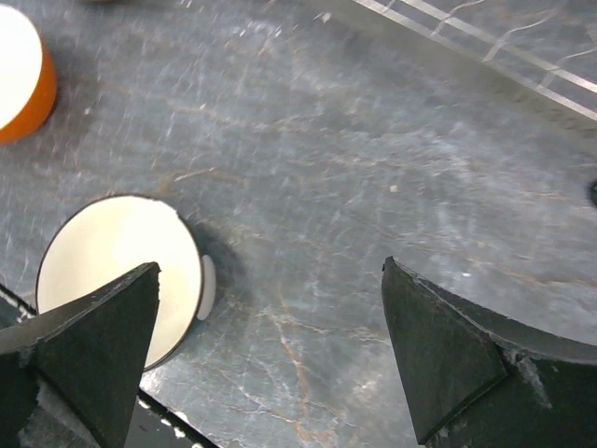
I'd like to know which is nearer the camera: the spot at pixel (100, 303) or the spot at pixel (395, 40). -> the spot at pixel (100, 303)
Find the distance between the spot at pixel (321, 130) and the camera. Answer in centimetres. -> 32.0 centimetres
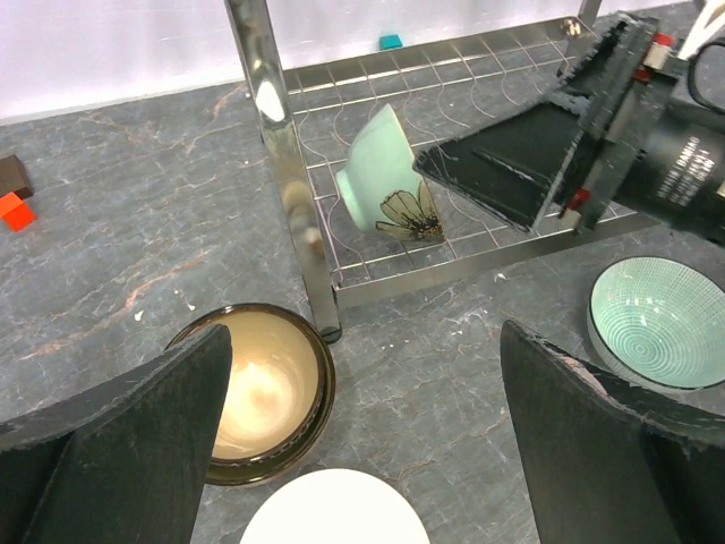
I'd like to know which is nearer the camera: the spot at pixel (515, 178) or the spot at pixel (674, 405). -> the spot at pixel (674, 405)
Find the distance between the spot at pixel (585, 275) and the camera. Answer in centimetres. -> 44.9 centimetres
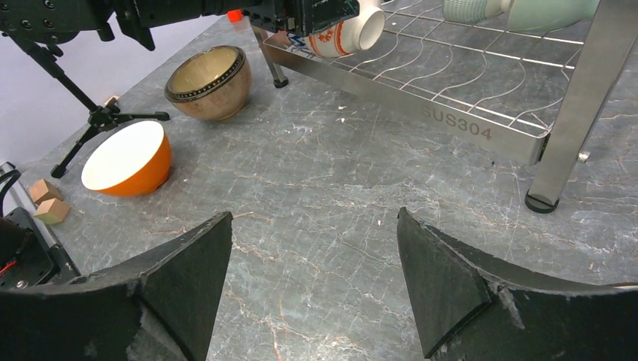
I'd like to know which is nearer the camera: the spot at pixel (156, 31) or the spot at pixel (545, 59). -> the spot at pixel (545, 59)
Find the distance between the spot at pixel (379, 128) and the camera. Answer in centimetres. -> 38.0 centimetres
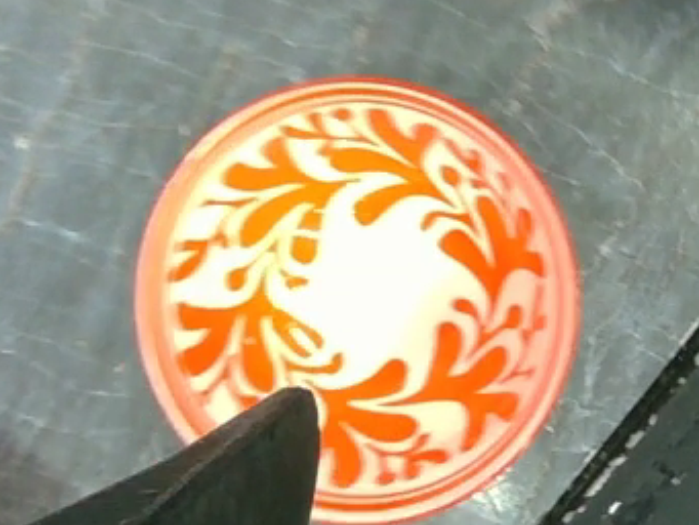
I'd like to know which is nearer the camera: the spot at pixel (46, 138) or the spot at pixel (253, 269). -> the spot at pixel (253, 269)
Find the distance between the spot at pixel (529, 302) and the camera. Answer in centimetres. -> 24.3 centimetres
